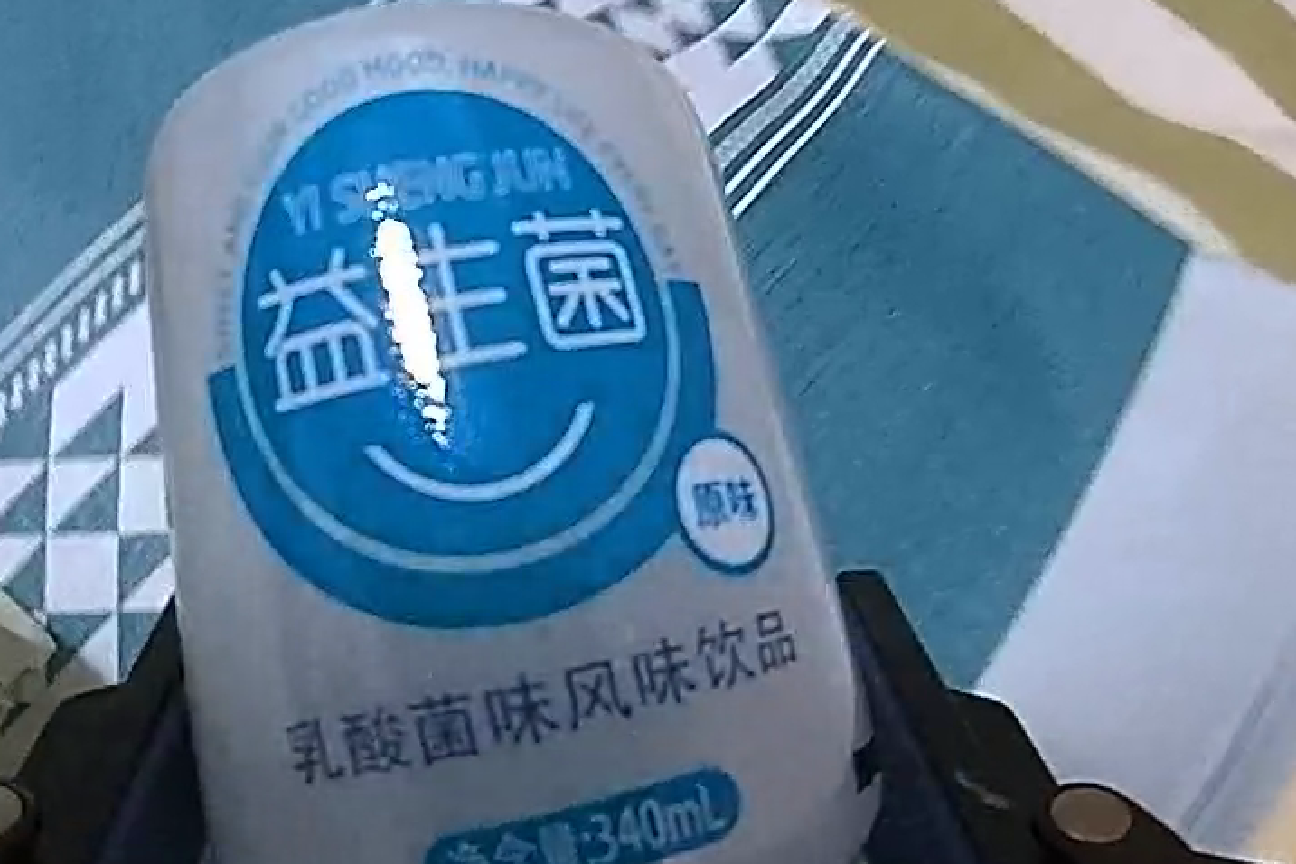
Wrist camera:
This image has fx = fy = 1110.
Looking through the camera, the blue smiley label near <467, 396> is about 75 mm away.
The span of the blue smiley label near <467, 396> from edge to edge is 36 mm.
